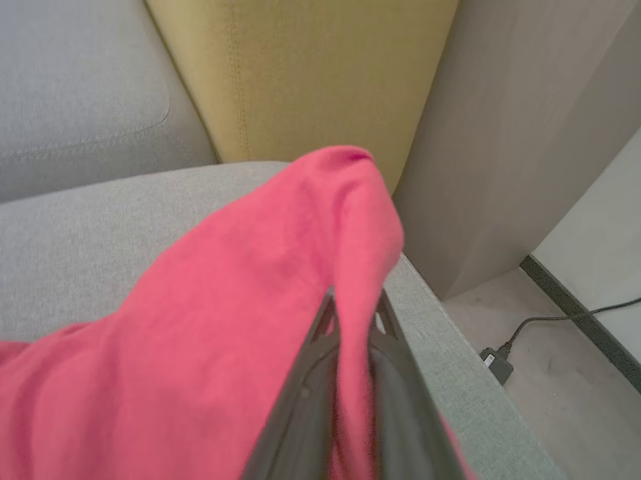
**Depth estimate for pixel (157,186), please. (in inches) Number only.**
12.1

**Could you estimate how much farther the yellow backrest at pixel (296,74) is from the camera than pixel (119,381) (inches)? Number only.**
8.6

**What's the camera depth reading for pixel (41,153) (inches)? Number only.**
14.5

**Distance of pixel (424,309) from the lens (inches)? Number only.**
9.2

**Does pixel (132,67) fall at a range of less than 40 inches from the camera? Write 1 for yes and 0 for no.**
1

**dist the yellow backrest at pixel (296,74) to pixel (157,186) (inches)? Number only.**
7.5

